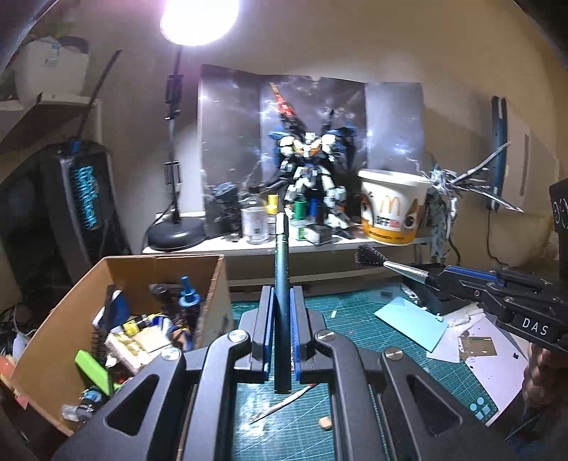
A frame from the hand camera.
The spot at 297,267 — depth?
54 centimetres, roughly.
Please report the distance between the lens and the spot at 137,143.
That's 45 centimetres.
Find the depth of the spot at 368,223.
Roughly 45 centimetres from the viewpoint.
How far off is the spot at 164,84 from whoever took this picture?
Around 40 centimetres.
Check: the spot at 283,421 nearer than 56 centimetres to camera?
yes
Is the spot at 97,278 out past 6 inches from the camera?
yes
